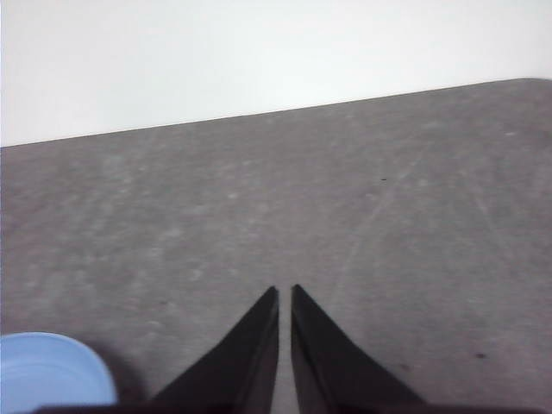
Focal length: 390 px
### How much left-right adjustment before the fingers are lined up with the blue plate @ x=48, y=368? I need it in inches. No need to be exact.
7 in to the left or so.

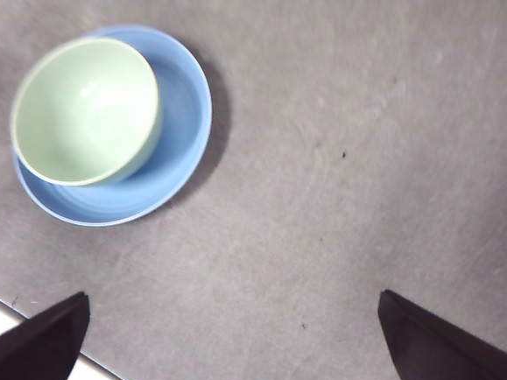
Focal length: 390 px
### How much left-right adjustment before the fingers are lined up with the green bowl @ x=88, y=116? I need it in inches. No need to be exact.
6 in to the left or so.

